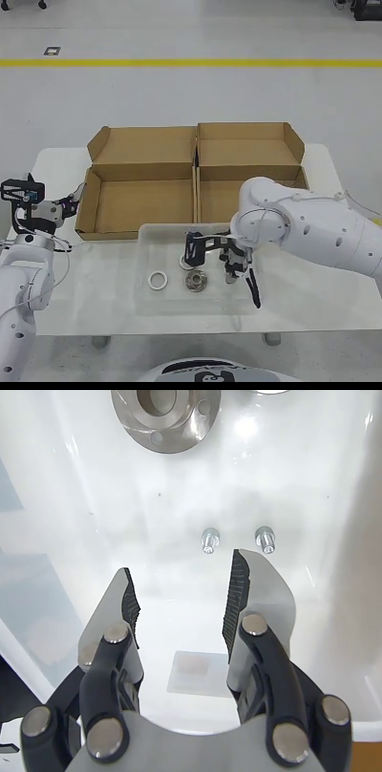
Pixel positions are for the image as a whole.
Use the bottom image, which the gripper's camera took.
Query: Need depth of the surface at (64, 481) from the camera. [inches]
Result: about 6 in
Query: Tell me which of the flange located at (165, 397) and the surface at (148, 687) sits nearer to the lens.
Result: the flange located at (165, 397)
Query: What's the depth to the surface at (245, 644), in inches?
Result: about 3 in
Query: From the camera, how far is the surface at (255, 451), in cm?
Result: about 13 cm
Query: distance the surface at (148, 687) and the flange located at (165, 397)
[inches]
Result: about 7 in
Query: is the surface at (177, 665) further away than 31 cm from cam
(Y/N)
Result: N
